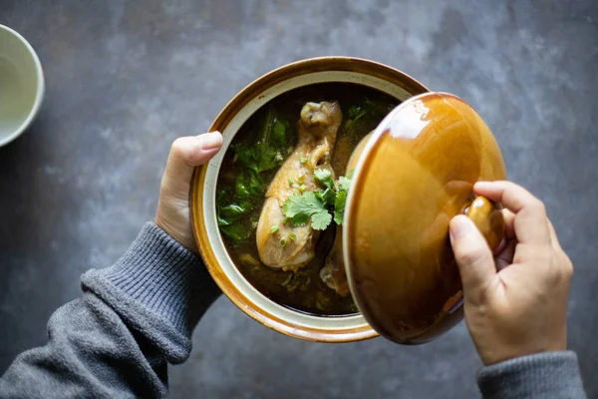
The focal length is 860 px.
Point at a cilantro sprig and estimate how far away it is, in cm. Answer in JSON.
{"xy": [319, 202], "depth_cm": 67.3}
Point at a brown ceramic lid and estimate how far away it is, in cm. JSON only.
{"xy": [418, 214], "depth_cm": 54.9}
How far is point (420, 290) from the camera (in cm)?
56.3
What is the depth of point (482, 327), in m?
0.563
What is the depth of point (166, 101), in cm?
79.2
